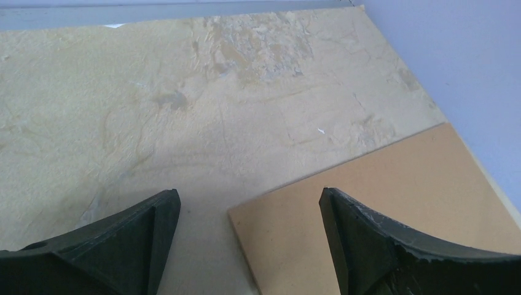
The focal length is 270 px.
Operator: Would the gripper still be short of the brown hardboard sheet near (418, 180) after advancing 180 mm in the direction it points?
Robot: no
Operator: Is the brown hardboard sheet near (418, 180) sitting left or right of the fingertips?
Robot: right
